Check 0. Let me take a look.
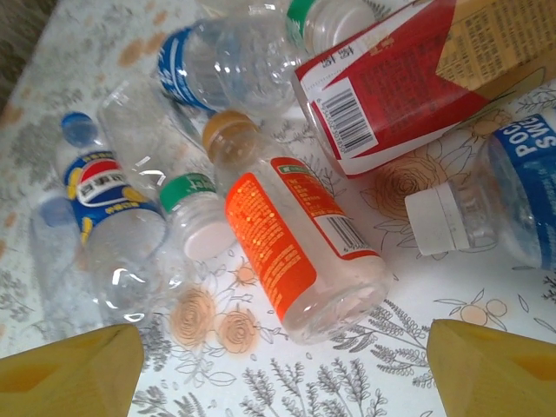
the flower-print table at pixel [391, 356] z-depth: 7.0 inches
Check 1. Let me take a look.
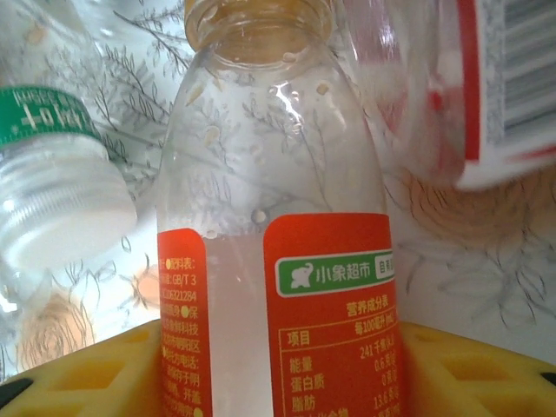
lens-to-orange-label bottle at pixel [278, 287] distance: 2.4 inches
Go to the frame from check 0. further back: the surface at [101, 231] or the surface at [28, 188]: the surface at [28, 188]
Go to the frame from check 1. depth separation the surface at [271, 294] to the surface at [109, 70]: 3.4 inches
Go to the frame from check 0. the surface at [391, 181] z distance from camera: 8.2 inches
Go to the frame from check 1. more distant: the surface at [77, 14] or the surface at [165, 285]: the surface at [77, 14]
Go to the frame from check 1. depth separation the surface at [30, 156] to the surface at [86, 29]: 2.2 inches
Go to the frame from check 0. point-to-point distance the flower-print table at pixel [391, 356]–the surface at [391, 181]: 3.9 inches
